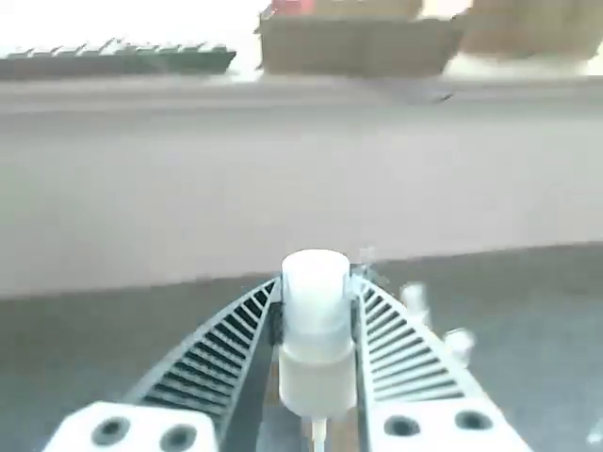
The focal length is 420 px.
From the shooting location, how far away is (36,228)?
0.499 meters

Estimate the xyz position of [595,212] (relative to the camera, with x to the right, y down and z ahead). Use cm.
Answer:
(44.1, -1.9, 63.8)

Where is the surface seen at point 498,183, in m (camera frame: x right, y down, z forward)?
(0.267, -0.057, 0.578)

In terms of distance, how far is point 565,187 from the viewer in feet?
1.978

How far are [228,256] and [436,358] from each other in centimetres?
49.2

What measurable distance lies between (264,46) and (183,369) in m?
0.364

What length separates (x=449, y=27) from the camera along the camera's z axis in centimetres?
38.2

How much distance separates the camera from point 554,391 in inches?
17.42

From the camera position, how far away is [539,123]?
535mm

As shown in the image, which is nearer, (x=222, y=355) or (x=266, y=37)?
(x=222, y=355)

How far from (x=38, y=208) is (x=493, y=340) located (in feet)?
1.791

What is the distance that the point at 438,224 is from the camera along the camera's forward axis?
1.971 ft

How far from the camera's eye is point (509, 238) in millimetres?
638

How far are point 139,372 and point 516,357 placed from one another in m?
0.415

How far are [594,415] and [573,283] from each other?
0.211 meters

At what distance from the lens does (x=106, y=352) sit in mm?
478

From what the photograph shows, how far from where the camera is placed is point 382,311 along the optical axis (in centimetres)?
11.1

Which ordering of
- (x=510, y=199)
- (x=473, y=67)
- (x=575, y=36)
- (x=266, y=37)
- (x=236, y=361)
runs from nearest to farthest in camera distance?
(x=236, y=361)
(x=266, y=37)
(x=473, y=67)
(x=575, y=36)
(x=510, y=199)

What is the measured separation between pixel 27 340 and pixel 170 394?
508mm

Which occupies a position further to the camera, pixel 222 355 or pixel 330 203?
pixel 330 203

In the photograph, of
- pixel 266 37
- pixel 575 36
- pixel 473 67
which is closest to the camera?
pixel 266 37

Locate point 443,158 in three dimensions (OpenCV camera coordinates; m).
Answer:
(0.181, -0.085, 0.543)

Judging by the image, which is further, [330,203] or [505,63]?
[330,203]
